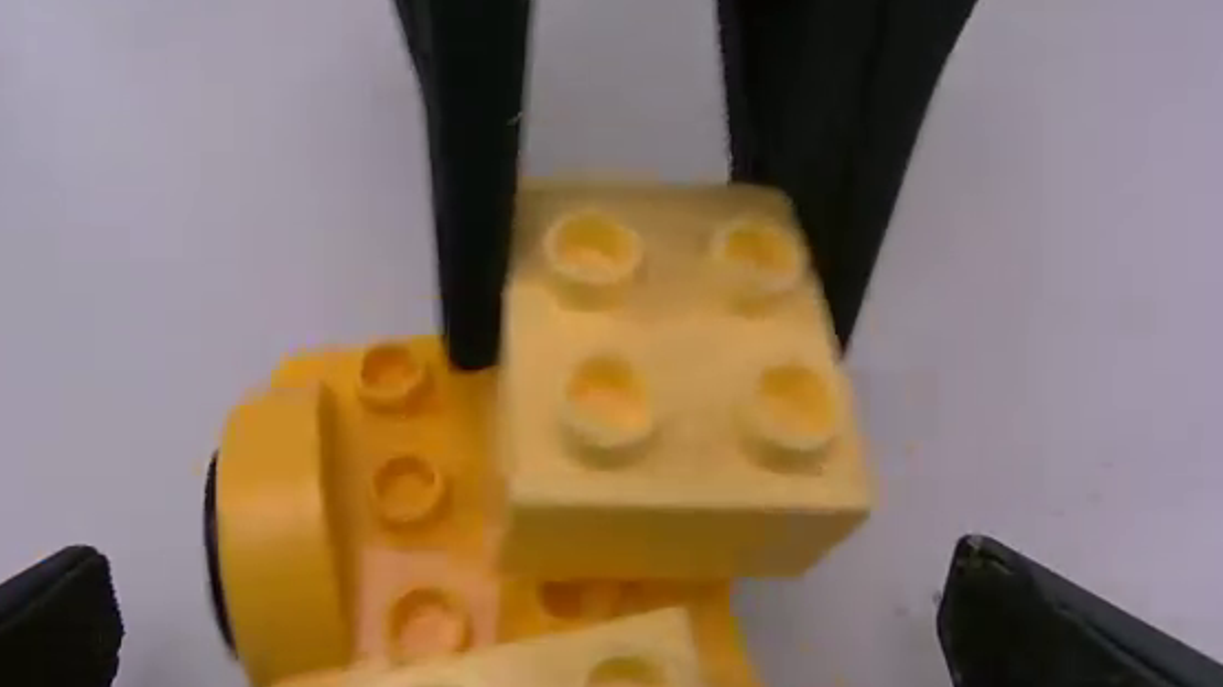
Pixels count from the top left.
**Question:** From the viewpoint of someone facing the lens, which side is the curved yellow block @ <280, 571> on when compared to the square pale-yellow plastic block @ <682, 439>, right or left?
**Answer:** right

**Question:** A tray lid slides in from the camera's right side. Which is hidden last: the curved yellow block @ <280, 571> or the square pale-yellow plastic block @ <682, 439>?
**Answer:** the curved yellow block

